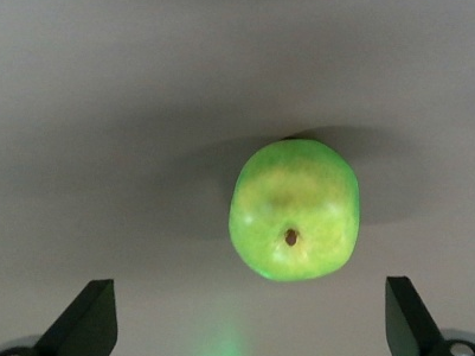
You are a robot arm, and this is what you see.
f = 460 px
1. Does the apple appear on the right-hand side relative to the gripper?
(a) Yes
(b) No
a
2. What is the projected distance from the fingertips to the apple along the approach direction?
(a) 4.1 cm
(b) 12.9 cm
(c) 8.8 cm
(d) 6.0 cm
c
